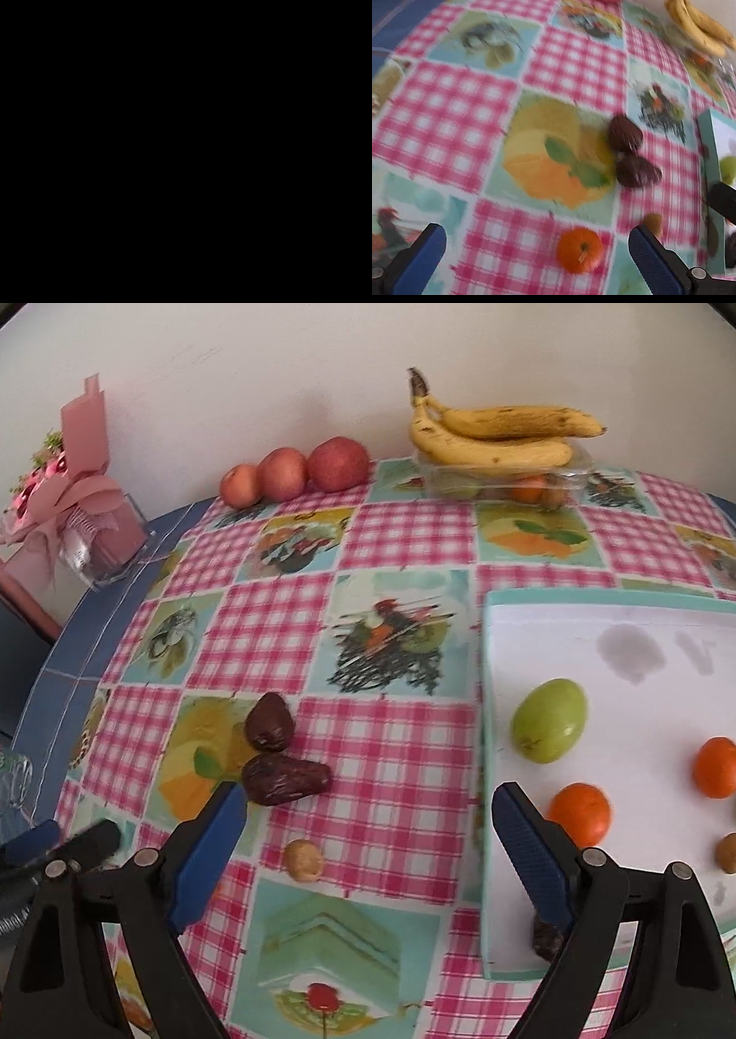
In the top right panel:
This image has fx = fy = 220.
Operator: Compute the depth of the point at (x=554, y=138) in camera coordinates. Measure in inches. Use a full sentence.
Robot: Relative to the camera, the point at (x=554, y=138) sits at a depth of 8.3 in.
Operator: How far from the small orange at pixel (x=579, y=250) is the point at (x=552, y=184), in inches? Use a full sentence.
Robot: The point at (x=552, y=184) and the small orange at pixel (x=579, y=250) sit about 2.6 in from each other.
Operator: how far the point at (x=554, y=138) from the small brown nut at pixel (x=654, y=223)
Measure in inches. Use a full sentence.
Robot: The actual distance between the point at (x=554, y=138) and the small brown nut at pixel (x=654, y=223) is close to 4.9 in.
